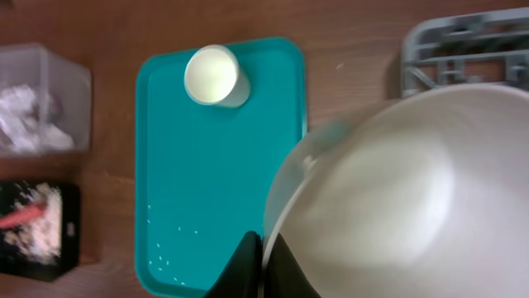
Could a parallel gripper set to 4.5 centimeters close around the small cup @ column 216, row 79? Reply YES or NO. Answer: NO
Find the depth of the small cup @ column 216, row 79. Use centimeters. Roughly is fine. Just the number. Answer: 35
